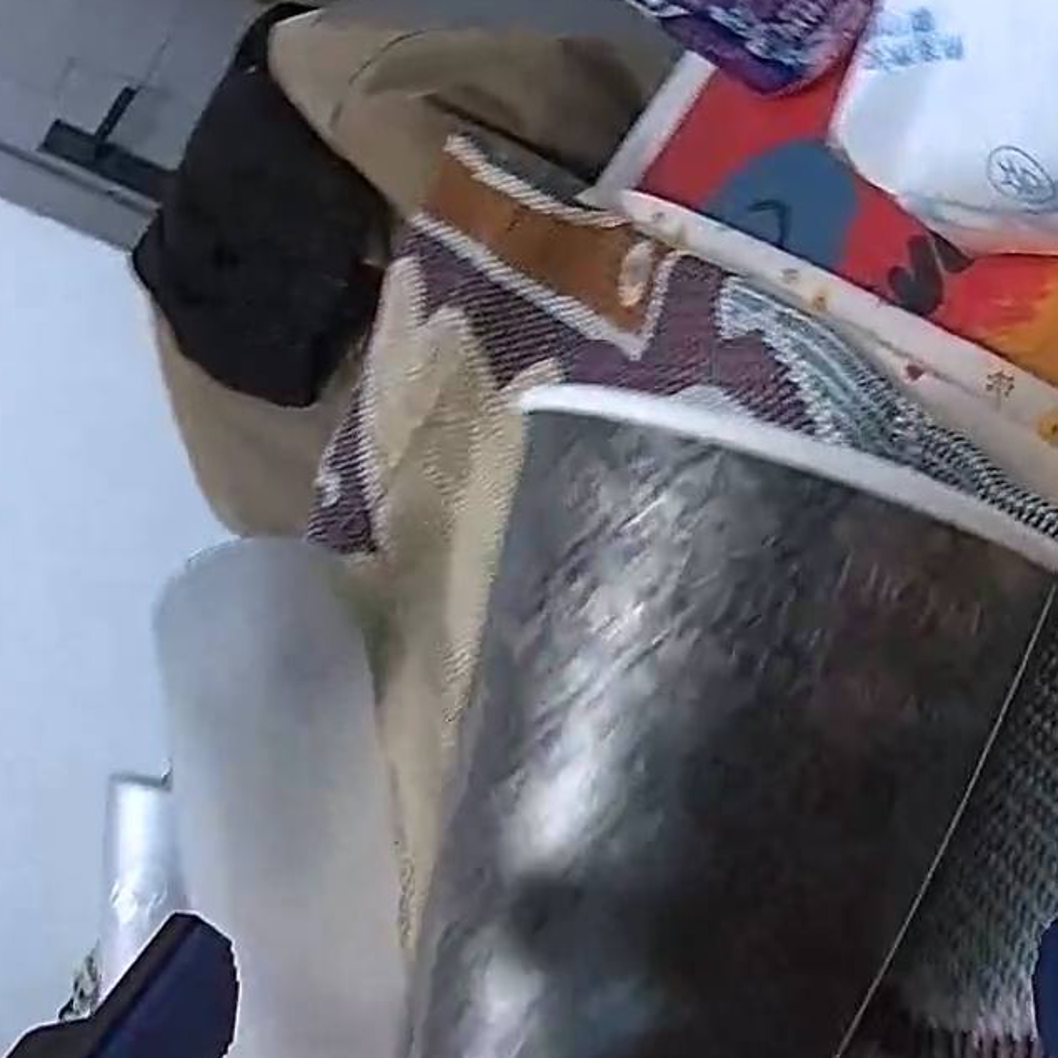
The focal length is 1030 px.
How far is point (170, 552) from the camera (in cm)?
165.1
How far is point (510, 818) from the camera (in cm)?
13.0
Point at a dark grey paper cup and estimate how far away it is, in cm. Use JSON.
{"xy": [710, 848], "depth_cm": 12.0}
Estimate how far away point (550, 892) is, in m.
0.127
